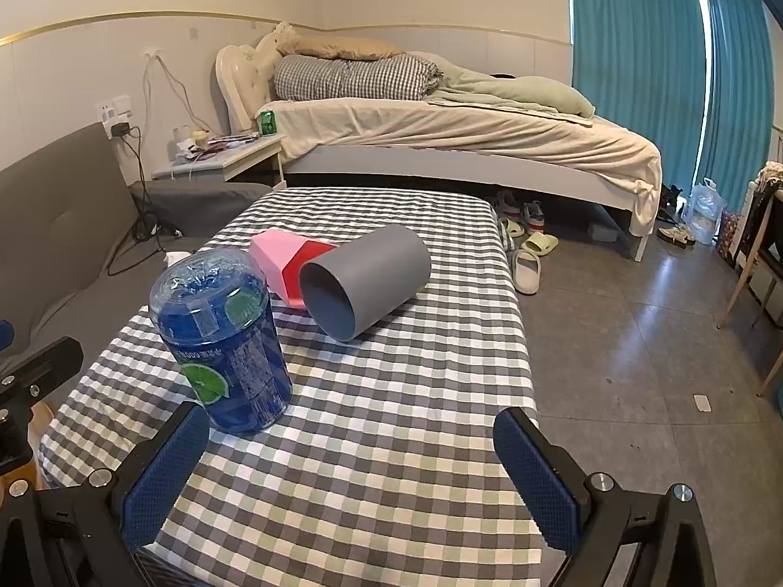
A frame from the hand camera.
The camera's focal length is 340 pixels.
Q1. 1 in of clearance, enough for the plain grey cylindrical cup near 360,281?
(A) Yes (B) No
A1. B

